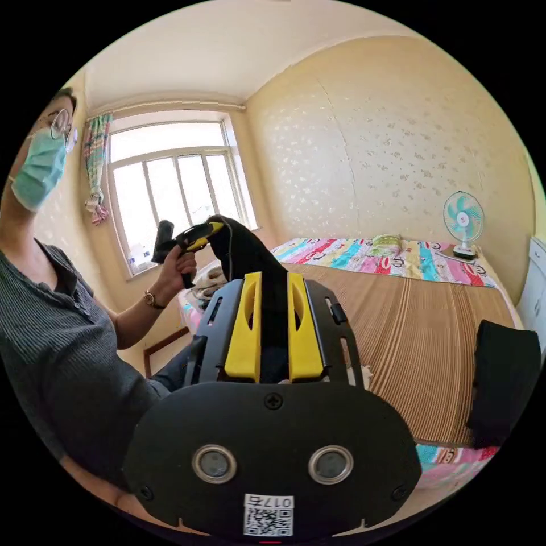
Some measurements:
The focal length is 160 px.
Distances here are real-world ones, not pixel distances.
* **est. distance pixel x=398, y=389 to pixel x=304, y=157:** 2.0 m
* **greater camera distance (pixel x=189, y=298, pixel x=300, y=186):** pixel x=300, y=186
* **depth of pixel x=304, y=157:** 1.5 m
* **pixel x=165, y=205 distance to camera:** 1.5 m
